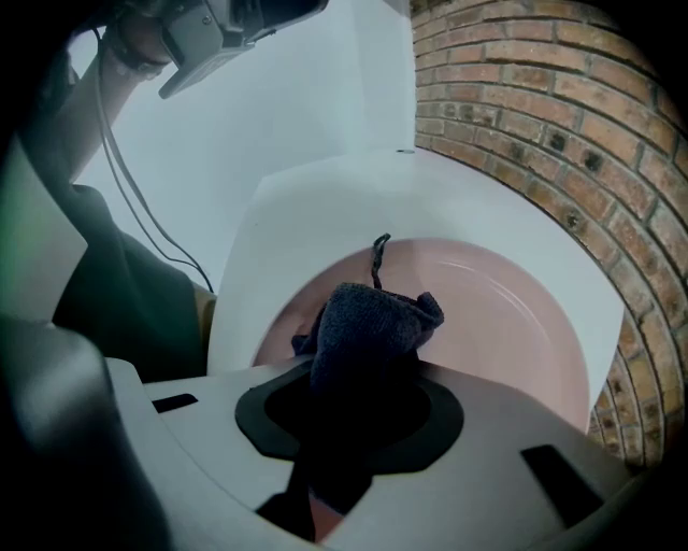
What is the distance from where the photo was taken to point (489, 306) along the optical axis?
0.116 metres

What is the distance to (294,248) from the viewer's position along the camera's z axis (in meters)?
0.211

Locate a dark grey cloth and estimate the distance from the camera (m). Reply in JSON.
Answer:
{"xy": [376, 319], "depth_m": 0.075}

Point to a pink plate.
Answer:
[504, 323]

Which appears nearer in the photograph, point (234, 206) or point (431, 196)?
point (431, 196)

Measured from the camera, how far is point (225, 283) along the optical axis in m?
0.192

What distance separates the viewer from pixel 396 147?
0.525m

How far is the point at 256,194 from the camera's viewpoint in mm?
390

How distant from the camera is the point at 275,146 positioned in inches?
17.72

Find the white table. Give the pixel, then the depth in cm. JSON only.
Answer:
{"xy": [323, 193], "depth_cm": 30.9}

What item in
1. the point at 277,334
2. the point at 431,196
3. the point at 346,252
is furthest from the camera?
the point at 431,196

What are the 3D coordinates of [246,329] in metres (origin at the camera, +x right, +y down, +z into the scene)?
(-0.103, 0.057, 0.145)

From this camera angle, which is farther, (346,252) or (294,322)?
(346,252)

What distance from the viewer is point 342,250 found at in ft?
0.639

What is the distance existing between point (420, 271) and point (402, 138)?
2.132 feet

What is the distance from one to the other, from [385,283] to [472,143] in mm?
508

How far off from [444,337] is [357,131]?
65.7 cm

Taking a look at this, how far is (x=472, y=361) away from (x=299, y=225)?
10.56 inches

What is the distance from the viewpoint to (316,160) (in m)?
0.509

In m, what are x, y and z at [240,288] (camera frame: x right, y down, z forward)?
(-0.134, 0.019, 0.181)
